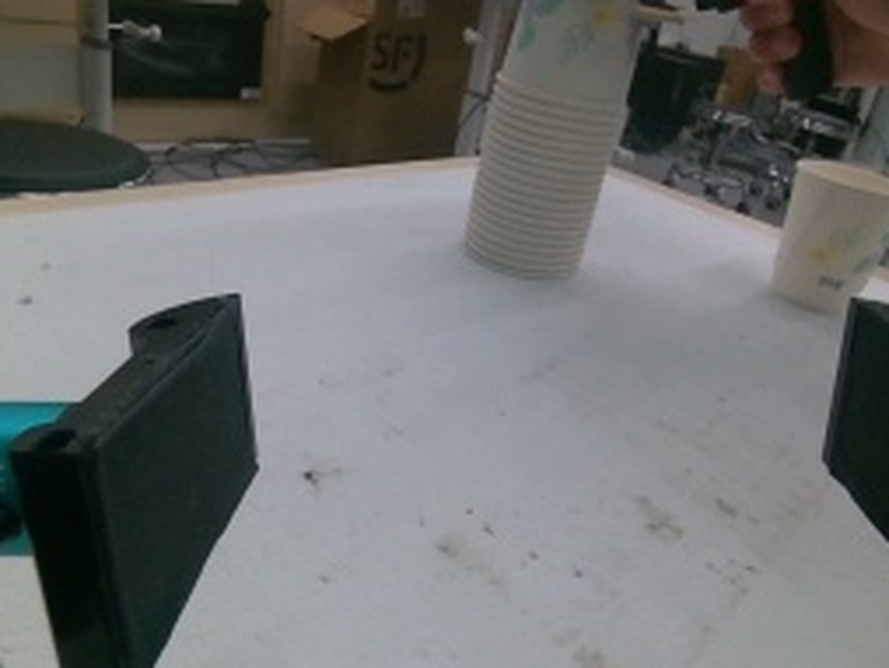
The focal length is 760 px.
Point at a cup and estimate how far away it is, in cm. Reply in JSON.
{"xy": [852, 204], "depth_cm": 44.0}
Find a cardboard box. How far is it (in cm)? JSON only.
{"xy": [393, 54], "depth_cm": 261.5}
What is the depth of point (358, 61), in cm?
261.9
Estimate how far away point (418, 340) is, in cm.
34.0
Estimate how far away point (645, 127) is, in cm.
362.1
